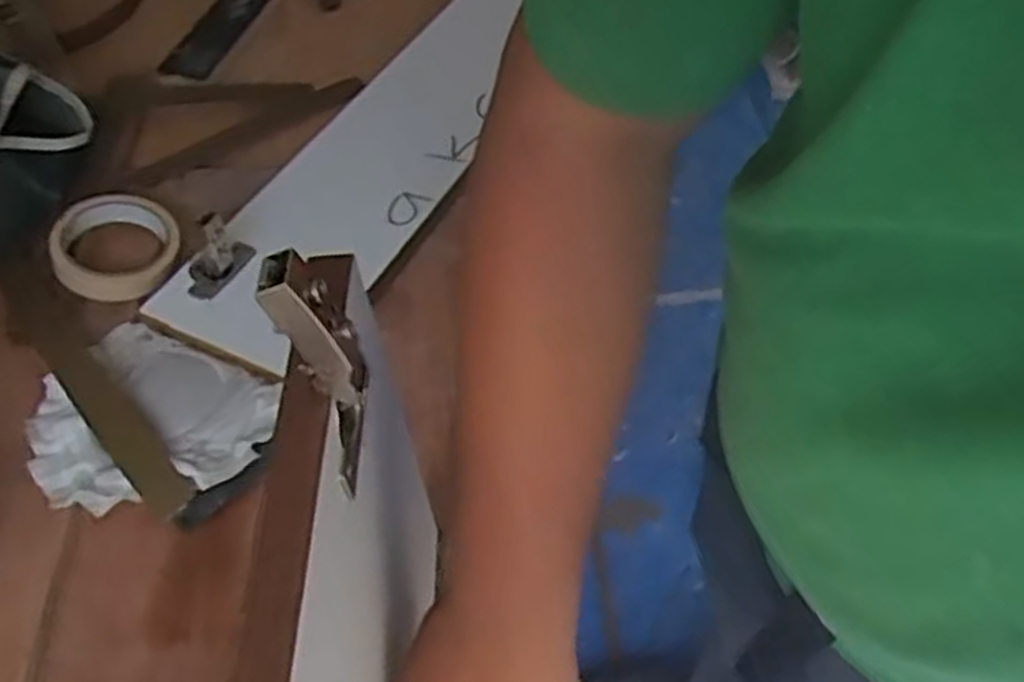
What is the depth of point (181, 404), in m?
0.668
